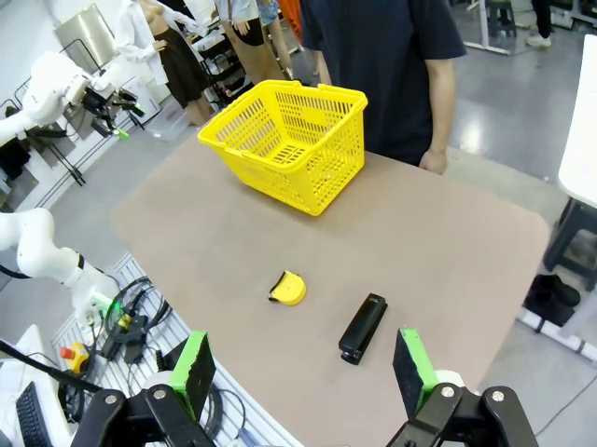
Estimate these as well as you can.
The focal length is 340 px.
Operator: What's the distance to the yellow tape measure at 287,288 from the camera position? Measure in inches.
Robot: Its depth is about 24.6 in.
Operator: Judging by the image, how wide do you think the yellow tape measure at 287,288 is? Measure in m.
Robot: My estimate is 0.063 m.
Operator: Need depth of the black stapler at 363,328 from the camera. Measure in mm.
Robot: Somewhere near 513 mm.
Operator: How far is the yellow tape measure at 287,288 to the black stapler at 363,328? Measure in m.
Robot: 0.172 m
